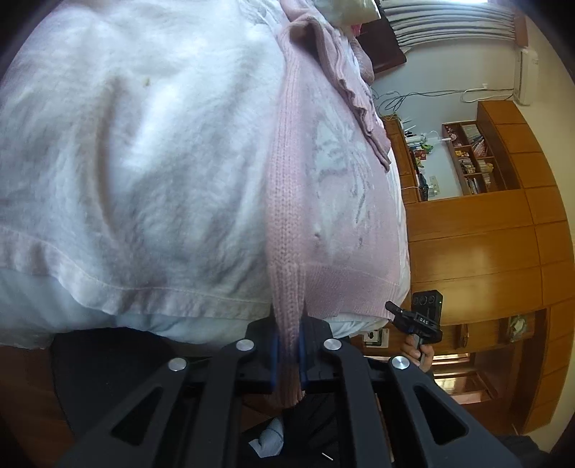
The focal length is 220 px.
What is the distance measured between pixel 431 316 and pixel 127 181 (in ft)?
1.78

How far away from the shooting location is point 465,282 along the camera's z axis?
1.39 meters

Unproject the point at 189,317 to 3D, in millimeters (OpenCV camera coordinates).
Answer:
(-63, 47, 129)

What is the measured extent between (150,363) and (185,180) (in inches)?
4.58

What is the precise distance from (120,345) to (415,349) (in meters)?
0.51

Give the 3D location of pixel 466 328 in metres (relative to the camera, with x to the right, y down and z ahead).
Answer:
(1.592, 0.737, 1.362)

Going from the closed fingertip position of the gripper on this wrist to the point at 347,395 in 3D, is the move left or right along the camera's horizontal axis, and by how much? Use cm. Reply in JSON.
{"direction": "right", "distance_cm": 1.8}

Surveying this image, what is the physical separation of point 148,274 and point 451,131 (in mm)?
3343

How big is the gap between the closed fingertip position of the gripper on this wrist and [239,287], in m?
0.03

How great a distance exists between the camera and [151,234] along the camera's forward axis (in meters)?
0.08

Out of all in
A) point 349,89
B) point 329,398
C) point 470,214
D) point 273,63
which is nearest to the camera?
point 273,63

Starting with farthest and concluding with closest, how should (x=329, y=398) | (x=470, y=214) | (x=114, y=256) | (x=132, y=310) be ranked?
(x=470, y=214) → (x=329, y=398) → (x=132, y=310) → (x=114, y=256)

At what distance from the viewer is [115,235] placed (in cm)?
6.5

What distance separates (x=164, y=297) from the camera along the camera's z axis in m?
0.10

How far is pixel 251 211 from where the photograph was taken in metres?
0.12

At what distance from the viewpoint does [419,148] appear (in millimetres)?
2339

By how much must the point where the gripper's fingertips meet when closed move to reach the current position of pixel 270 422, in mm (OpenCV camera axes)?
(-29, 303, 191)

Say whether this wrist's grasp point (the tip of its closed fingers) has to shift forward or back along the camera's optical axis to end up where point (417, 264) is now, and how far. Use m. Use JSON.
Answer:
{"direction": "forward", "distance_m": 1.572}

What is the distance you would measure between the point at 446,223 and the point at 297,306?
2.10 metres

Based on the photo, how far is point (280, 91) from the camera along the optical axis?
0.12 meters

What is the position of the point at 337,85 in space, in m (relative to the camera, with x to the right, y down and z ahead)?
(0.076, -0.232, 0.257)

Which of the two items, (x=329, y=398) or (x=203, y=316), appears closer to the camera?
(x=203, y=316)

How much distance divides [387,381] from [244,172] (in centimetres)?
11.2

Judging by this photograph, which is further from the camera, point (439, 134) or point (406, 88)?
point (439, 134)

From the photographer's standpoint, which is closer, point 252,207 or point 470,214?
point 252,207

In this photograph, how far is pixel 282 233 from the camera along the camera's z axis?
0.10 metres

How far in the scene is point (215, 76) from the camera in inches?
3.20
